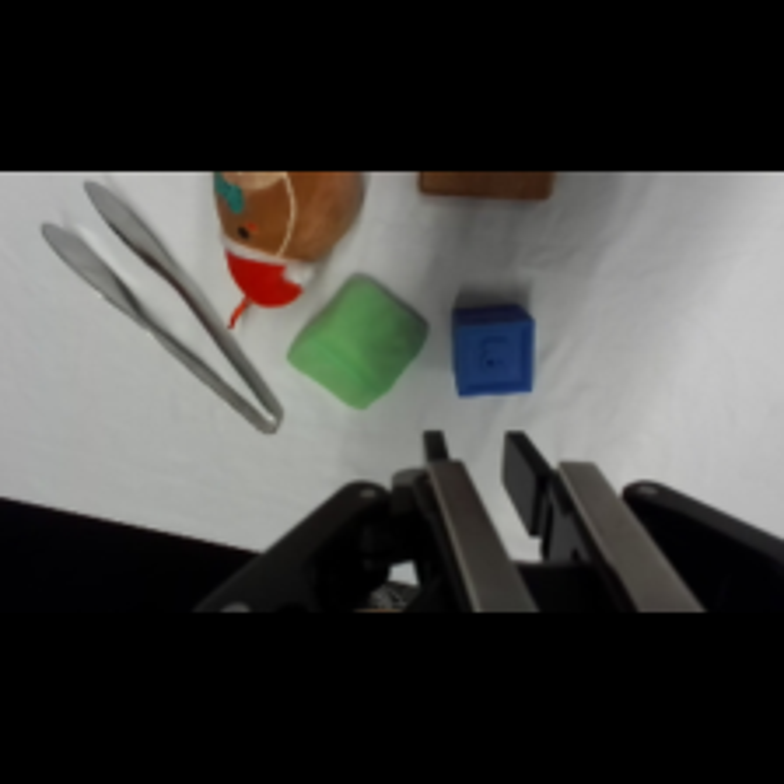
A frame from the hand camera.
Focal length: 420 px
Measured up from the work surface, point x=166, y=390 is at 0.0 inches.
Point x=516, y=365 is 2.0 inches above the work surface.
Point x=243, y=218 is 2.7 inches above the work surface.
